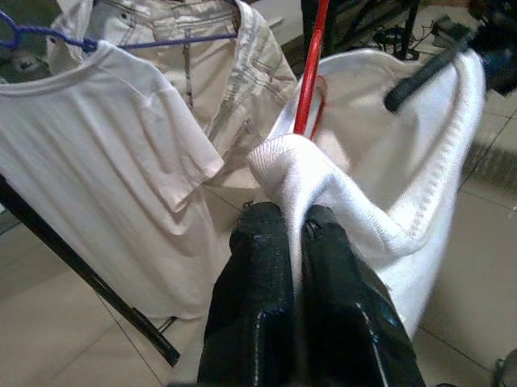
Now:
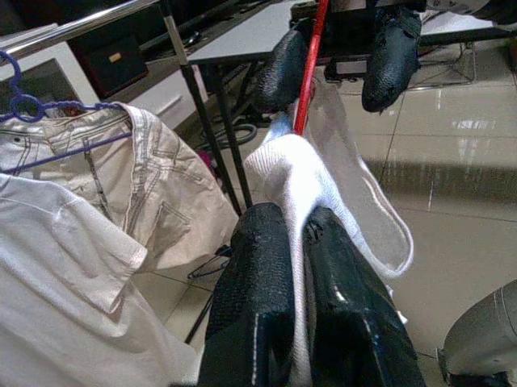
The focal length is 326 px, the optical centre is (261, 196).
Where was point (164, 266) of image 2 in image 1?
[230, 185]
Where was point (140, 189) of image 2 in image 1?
[230, 97]
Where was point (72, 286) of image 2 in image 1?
[146, 175]
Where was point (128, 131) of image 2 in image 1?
[233, 31]
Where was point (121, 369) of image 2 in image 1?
[171, 265]
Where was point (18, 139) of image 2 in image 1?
[124, 16]
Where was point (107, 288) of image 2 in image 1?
[178, 187]
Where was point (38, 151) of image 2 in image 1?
[141, 33]
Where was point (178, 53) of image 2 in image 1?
out of view
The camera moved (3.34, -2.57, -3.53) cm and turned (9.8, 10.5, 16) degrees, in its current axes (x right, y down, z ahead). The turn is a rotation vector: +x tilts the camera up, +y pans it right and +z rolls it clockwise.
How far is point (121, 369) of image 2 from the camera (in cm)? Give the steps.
Match in image 1: (171, 265)
Lens distortion: small
With the camera's turn undone = (171, 265) rotated by (-9.8, -10.5, -16) degrees = (130, 367)
Disparity in x = 130 - 121 = 9 px, too small to triangulate
Depth ≈ 61.6 cm
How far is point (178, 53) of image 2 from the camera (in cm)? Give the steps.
Match in image 1: out of view, so can't triangulate
Depth ≈ 77.9 cm
